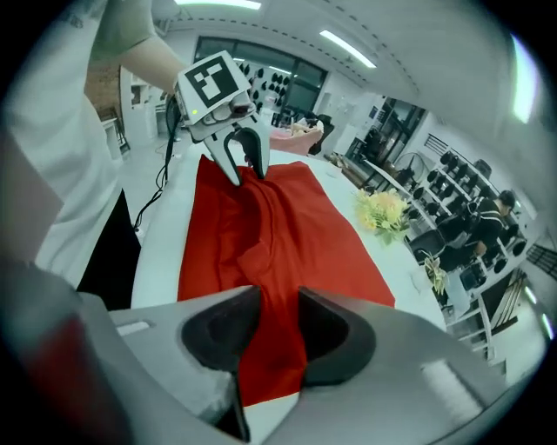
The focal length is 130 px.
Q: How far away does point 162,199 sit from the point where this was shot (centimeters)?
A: 19.1 centimeters.
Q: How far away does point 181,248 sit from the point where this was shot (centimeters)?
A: 14.8 centimeters.
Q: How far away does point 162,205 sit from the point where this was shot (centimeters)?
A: 18.3 centimeters.
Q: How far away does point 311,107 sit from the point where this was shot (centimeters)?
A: 321.9 centimeters.
